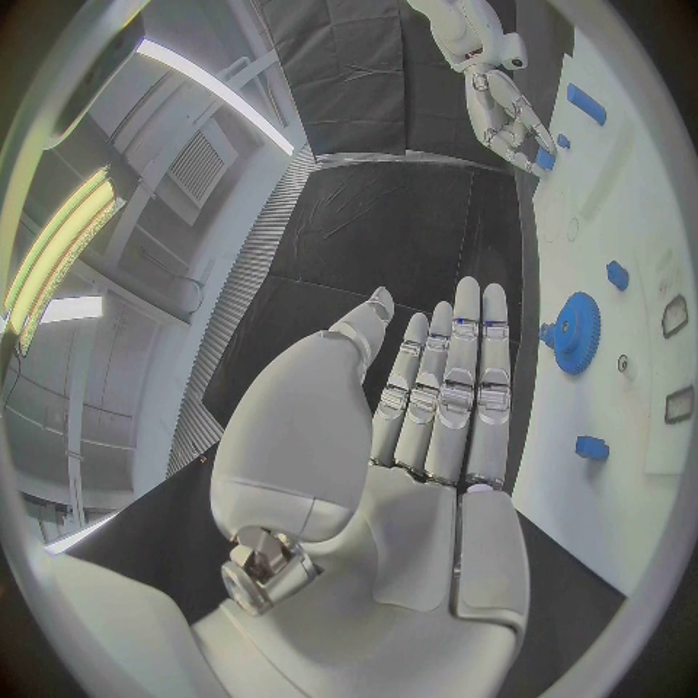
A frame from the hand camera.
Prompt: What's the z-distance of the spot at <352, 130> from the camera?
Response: About 895 millimeters from the camera.

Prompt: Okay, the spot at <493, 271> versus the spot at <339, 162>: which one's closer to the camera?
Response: Looks like the spot at <493, 271>.

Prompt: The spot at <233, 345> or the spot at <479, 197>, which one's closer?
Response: The spot at <479, 197>, by the look of it.

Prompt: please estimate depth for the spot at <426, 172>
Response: Close to 843 millimeters.

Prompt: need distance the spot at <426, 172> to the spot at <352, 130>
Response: 497 millimeters

